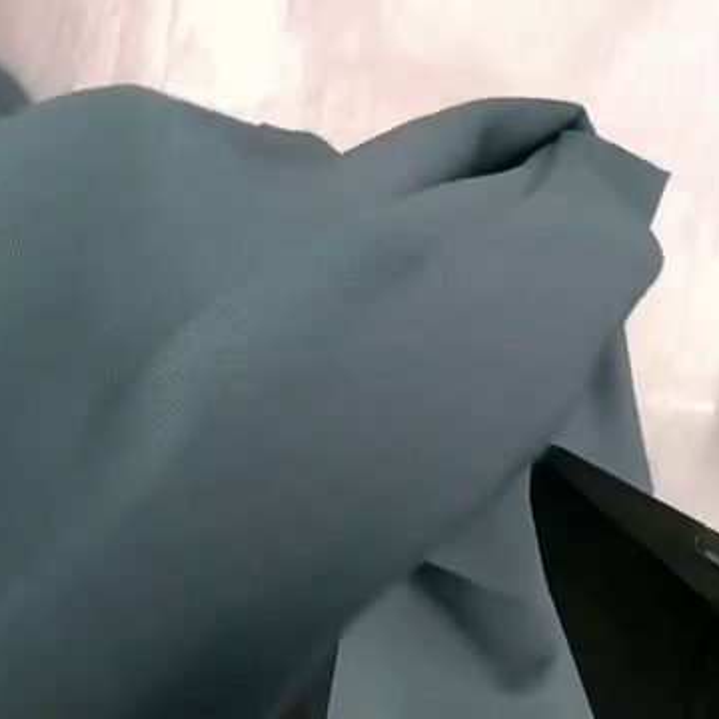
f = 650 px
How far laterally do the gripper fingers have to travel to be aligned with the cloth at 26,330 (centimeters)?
Left 11.4 cm

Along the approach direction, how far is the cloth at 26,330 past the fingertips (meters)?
Approximately 0.084 m

